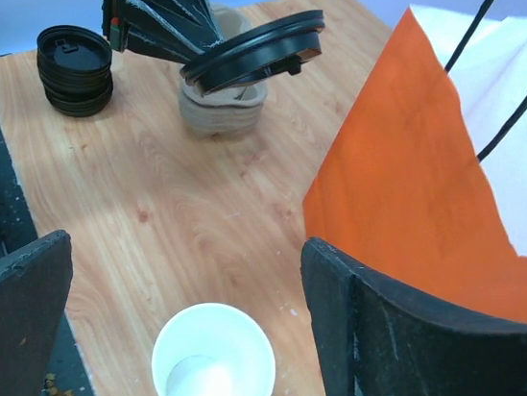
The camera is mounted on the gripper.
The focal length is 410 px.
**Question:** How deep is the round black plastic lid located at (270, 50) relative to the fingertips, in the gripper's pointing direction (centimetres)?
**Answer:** 11.4 centimetres.

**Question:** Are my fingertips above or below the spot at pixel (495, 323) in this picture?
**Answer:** Above.

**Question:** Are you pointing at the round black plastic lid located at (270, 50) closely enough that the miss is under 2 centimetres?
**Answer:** No.

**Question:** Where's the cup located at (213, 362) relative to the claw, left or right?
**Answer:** Right.

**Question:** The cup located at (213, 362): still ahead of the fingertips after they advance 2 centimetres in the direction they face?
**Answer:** Yes.

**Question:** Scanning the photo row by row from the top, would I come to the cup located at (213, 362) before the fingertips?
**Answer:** No.

